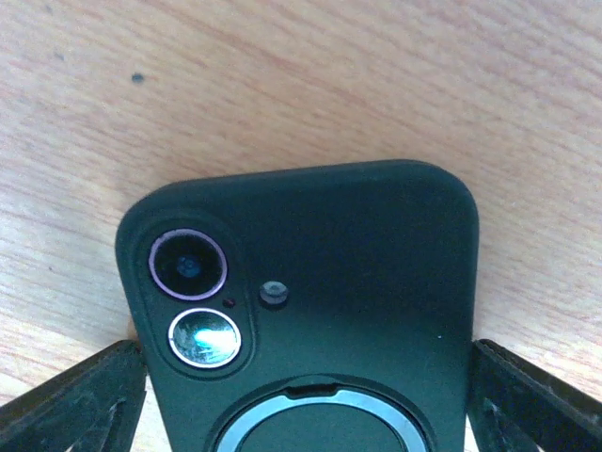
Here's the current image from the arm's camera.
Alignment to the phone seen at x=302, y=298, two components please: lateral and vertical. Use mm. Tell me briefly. Correction is 0 millimetres left and 24 millimetres up.
